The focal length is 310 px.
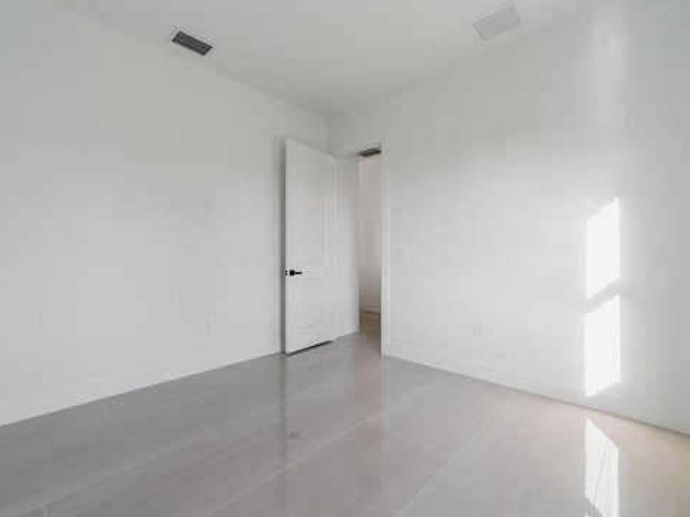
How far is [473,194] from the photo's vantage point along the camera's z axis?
299 centimetres

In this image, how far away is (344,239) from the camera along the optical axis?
4.30 metres

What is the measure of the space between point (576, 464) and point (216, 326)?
2916 mm

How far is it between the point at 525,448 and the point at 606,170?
6.52 feet

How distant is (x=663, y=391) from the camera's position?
7.18ft

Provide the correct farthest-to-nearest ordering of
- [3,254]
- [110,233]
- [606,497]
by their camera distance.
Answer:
[110,233]
[3,254]
[606,497]

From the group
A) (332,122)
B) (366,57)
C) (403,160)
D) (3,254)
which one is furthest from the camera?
(332,122)

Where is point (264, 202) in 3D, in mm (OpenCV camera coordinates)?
(-941, -656, 3519)

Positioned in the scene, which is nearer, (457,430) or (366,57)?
(457,430)

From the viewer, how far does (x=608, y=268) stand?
7.72 feet

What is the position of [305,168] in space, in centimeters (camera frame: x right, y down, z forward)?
(-50, -109, 371)

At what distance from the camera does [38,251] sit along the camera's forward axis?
2.11 meters

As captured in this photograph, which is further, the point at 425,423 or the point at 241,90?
the point at 241,90

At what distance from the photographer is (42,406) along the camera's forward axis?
2144 mm

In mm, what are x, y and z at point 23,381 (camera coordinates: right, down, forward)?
(-2226, 843, 2082)

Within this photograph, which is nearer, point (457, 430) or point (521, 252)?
point (457, 430)

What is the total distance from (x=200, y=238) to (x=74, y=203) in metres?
0.99

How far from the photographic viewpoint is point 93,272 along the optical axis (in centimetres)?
237

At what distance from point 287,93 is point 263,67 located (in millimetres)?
539

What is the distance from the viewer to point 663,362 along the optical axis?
2.19 meters

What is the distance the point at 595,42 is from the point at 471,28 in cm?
89

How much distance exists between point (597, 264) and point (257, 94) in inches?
140

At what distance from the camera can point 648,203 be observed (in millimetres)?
2206
